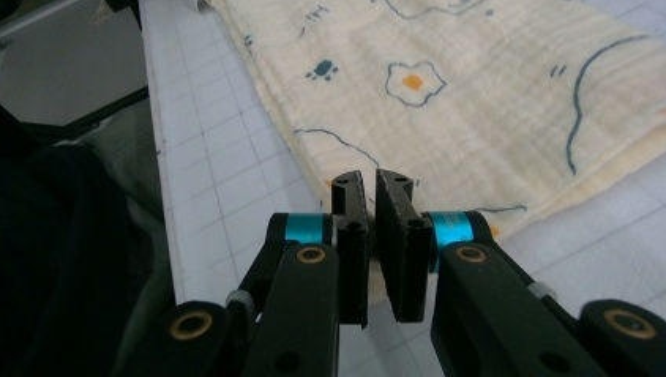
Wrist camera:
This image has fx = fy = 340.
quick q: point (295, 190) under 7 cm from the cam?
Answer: no
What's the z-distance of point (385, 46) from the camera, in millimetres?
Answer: Close to 184 mm.
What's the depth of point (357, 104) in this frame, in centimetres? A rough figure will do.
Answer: Maybe 17 cm.
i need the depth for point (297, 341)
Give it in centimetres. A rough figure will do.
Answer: Roughly 5 cm.
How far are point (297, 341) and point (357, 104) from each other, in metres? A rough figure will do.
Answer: Approximately 0.13 m.
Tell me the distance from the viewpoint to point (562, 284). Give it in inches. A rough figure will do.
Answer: I'd say 4 in.
